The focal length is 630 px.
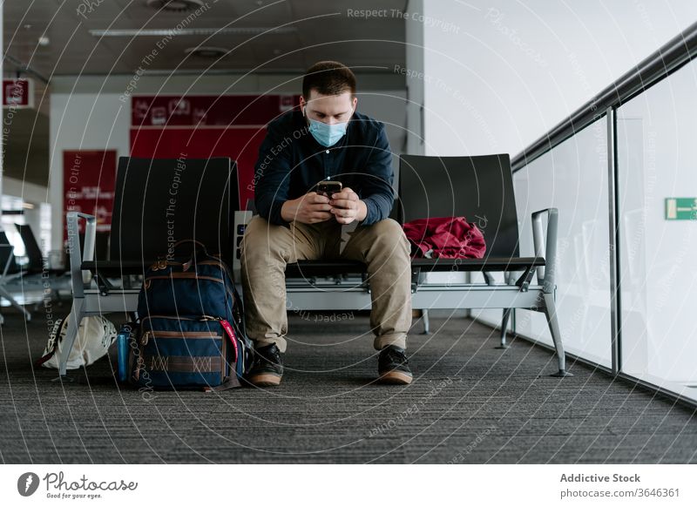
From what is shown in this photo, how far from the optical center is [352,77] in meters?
2.10

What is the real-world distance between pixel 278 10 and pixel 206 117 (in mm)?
1903

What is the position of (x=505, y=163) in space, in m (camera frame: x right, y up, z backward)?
(0.70, 0.40, -2.81)

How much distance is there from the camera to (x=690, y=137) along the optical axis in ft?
6.44

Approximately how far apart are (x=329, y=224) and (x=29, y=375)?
1.21m

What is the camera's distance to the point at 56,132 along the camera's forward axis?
796 centimetres

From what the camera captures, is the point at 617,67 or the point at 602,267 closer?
the point at 602,267

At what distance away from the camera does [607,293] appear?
229 centimetres

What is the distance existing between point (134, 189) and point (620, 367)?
1888mm

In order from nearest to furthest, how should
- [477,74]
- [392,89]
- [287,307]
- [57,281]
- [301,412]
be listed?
[301,412] → [287,307] → [477,74] → [57,281] → [392,89]

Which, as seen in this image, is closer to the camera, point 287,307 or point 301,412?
point 301,412

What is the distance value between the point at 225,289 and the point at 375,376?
59cm

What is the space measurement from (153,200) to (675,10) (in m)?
4.27

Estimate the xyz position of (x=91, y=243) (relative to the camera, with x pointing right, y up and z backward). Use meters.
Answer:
(-0.93, 0.04, -2.27)

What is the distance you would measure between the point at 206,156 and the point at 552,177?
493 cm

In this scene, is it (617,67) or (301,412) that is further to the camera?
(617,67)

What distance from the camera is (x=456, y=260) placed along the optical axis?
2.05 metres

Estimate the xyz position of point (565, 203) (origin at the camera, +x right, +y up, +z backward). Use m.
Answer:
(0.95, 0.22, -2.76)

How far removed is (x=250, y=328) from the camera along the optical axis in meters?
2.01

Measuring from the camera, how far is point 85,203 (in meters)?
7.99

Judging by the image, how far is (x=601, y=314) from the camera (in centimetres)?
236

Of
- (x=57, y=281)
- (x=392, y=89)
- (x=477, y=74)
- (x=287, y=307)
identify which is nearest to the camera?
(x=287, y=307)

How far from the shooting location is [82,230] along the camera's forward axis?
7406 mm
